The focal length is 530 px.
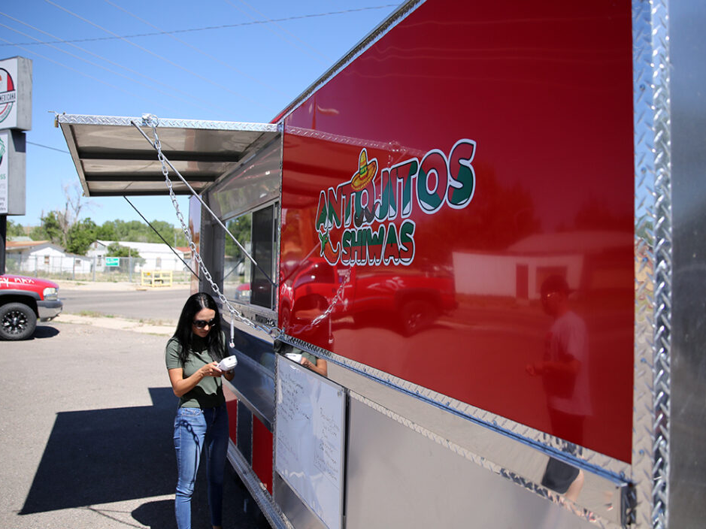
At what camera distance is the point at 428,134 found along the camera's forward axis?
1.73 meters

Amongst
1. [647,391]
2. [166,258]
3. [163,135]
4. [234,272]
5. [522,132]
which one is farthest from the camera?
[166,258]

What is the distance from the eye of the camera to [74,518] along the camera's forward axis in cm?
388

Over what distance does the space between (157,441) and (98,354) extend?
5.45 meters

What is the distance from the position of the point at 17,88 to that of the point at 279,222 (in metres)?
14.9

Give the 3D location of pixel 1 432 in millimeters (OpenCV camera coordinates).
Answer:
(-3793, 1815, 5722)

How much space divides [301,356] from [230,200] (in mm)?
2565

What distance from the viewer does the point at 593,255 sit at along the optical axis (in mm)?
1147

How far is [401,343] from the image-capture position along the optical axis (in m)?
1.86

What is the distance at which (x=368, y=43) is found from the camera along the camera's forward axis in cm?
223

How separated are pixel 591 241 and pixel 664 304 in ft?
0.64

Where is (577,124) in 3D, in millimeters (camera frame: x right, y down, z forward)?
(502, -314, 1196)

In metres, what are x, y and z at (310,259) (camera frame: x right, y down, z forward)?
(-0.22, -0.02, 2.72)

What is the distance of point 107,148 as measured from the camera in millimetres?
3973

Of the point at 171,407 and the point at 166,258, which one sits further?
the point at 166,258

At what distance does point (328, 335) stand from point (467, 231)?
44.3 inches

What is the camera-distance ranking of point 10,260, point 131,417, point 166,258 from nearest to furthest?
point 131,417 < point 10,260 < point 166,258

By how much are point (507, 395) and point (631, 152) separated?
0.65 meters

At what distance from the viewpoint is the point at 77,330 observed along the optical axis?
514 inches

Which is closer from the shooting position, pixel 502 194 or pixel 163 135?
pixel 502 194

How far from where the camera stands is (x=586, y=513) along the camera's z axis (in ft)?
3.80

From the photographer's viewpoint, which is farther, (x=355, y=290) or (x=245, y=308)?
(x=245, y=308)

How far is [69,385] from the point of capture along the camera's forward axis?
7.81m
